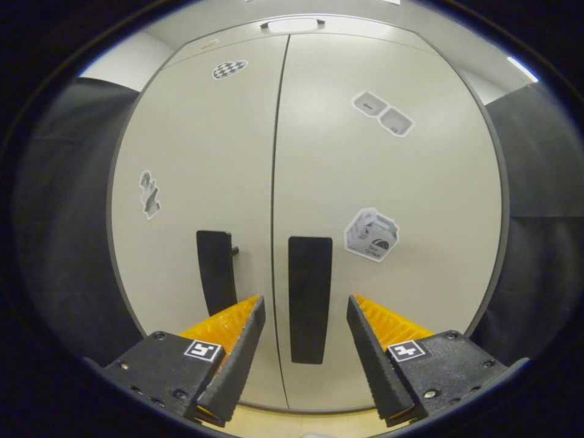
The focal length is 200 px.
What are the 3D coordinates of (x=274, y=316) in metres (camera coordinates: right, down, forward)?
(-0.019, 0.111, 0.175)

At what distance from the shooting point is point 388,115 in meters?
0.146

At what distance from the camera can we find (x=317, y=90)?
6.08 inches

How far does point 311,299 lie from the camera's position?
130mm

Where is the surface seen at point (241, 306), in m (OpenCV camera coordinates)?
(-0.038, 0.073, 0.127)

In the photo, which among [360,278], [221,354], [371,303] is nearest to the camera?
[221,354]

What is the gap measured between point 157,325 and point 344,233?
30.0 cm

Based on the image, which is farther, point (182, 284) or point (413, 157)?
point (182, 284)

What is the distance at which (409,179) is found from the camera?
0.147m

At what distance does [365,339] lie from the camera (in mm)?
83

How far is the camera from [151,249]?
186 mm

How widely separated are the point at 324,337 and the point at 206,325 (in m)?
0.094

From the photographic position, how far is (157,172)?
0.593 ft

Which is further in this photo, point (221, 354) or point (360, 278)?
point (360, 278)

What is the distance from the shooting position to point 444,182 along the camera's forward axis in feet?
0.462

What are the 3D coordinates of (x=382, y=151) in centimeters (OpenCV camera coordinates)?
(7.9, -6.9, 15.0)

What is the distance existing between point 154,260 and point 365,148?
263 millimetres

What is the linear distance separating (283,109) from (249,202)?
0.108 meters

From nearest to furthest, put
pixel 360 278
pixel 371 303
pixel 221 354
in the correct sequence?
pixel 221 354 → pixel 371 303 → pixel 360 278

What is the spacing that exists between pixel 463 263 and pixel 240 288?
0.236 meters

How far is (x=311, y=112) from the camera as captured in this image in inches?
6.17

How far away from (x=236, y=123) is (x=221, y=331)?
200 millimetres

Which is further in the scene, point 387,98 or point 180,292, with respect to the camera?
point 180,292
